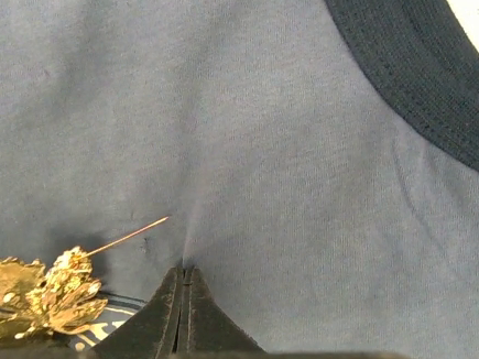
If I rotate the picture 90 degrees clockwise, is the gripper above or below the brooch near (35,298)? below
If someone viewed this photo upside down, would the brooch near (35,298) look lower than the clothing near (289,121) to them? no
